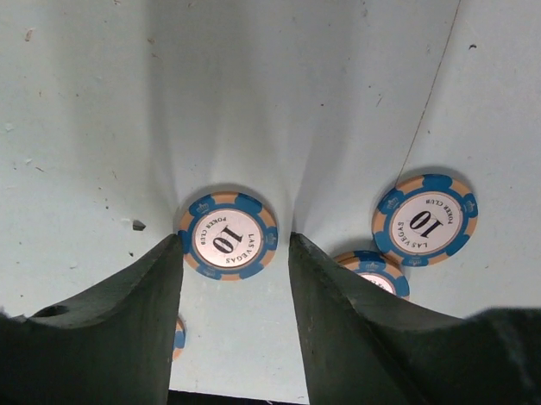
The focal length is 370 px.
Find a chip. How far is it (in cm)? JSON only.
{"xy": [425, 215], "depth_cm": 14.3}
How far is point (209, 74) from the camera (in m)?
0.125
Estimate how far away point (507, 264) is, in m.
0.154
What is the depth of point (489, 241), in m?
0.150
